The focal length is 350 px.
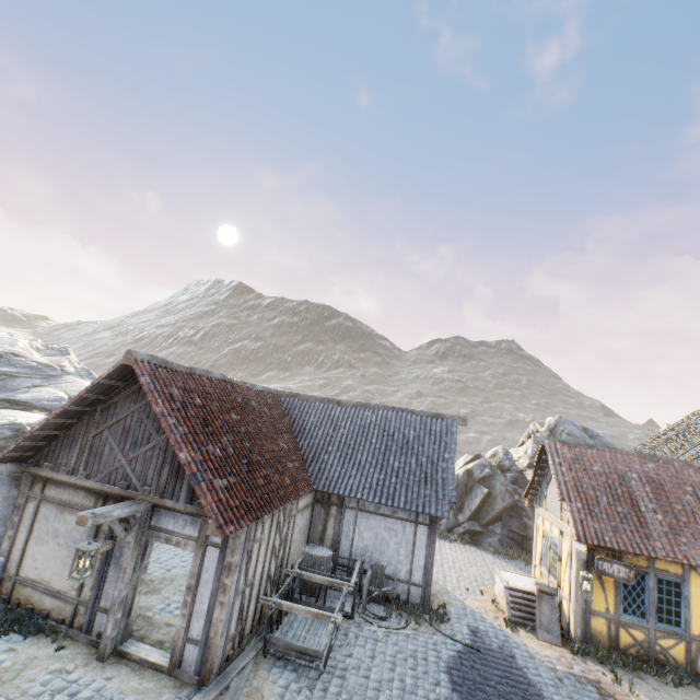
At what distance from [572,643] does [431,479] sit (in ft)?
18.1

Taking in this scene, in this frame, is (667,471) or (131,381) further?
(667,471)

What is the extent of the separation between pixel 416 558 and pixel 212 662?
21.4ft

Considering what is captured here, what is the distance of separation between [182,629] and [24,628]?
3.44 m

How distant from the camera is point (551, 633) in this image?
1039 centimetres

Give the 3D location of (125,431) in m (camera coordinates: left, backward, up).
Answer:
(5.07, -7.90, -1.84)

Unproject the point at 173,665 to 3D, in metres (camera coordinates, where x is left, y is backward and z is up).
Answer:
(3.42, -6.78, -6.11)

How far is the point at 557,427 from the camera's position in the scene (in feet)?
65.6

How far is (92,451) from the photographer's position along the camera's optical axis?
26.1ft

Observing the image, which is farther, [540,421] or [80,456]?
[540,421]

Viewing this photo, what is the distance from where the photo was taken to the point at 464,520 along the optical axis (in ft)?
62.6

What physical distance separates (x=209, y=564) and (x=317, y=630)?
3693 mm

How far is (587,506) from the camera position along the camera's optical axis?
1109cm

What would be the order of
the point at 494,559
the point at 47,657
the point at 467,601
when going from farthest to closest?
the point at 494,559
the point at 467,601
the point at 47,657

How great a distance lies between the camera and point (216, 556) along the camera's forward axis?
714 cm

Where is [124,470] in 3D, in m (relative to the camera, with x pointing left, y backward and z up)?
(4.96, -7.69, -2.66)

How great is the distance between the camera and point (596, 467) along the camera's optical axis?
12.2 m

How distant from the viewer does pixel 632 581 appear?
9672 mm

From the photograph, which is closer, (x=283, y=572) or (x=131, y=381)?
(x=131, y=381)

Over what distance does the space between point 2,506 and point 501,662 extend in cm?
1281

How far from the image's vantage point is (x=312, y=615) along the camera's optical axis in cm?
779

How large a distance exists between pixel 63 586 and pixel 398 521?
8.75m

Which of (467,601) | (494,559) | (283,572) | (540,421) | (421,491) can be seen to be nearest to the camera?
(283,572)
